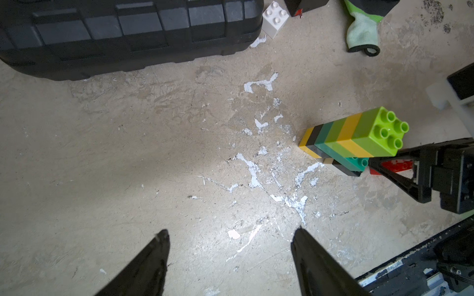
In this camera frame, the fingers aim at the black case located at (x=73, y=39) once they move up.
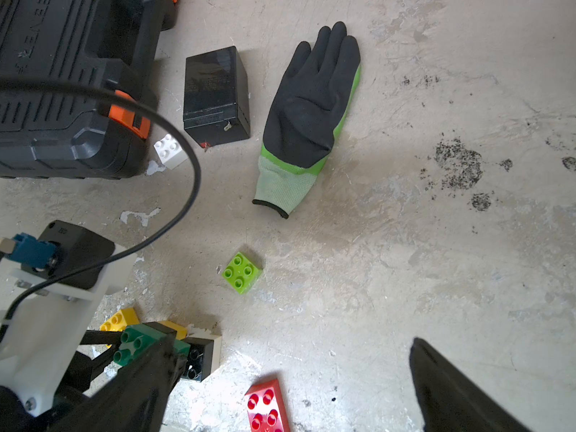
In this camera frame, the fingers aim at the glove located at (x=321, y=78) once they move up.
